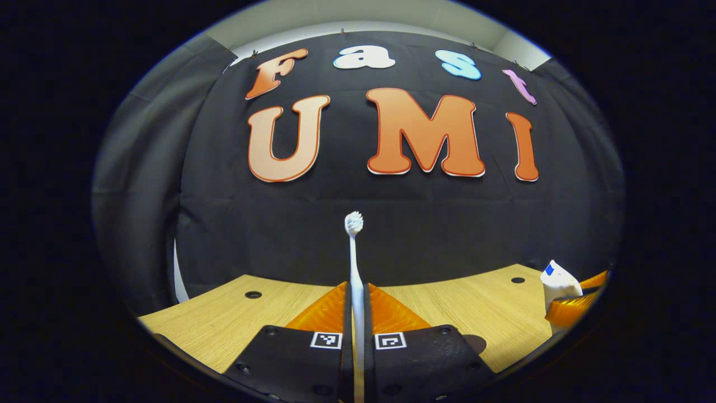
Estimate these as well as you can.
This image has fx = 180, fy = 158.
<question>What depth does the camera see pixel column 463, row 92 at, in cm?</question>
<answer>Maybe 46.9 centimeters.</answer>
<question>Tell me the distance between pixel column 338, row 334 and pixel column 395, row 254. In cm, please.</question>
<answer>Best guess: 50.4 centimeters.</answer>
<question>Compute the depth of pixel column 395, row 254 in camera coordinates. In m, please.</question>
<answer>Its depth is about 0.535 meters.</answer>
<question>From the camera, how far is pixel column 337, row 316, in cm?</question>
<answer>Somewhere near 8.2 centimeters.</answer>
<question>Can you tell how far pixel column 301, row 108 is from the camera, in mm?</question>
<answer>510 millimeters or so.</answer>
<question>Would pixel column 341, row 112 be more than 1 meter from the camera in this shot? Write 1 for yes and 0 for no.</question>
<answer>0</answer>
